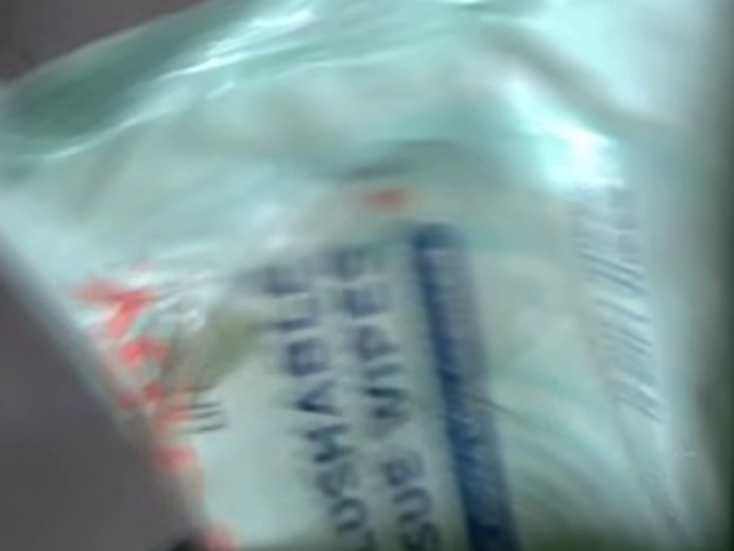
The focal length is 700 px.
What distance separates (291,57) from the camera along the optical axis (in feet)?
0.27

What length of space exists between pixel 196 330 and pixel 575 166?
42 millimetres

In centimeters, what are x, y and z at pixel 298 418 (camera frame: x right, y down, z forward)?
(-0.6, 1.4, 7.1)

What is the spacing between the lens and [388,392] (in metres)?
0.07

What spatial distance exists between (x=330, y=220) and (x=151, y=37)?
0.04 m

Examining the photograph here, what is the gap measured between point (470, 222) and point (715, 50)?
34mm

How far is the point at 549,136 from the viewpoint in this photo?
2.80 inches

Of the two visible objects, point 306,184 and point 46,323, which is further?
point 46,323

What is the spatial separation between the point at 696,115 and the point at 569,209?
19 mm

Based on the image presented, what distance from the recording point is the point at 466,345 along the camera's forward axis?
6.9 centimetres

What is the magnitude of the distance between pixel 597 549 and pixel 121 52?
0.278 ft

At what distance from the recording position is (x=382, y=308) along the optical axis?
0.228 feet

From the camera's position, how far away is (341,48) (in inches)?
3.10

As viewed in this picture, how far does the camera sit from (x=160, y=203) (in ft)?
0.27

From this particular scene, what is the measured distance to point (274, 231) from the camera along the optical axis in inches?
2.90

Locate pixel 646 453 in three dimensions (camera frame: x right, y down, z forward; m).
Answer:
(0.029, 0.019, 0.069)

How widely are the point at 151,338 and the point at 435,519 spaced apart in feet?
0.11

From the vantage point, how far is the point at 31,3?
0.10 m

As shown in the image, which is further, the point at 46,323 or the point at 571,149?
the point at 46,323

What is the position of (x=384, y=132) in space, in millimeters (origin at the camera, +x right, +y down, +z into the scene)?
(2, -15, 74)

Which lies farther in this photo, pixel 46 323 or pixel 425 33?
pixel 46 323
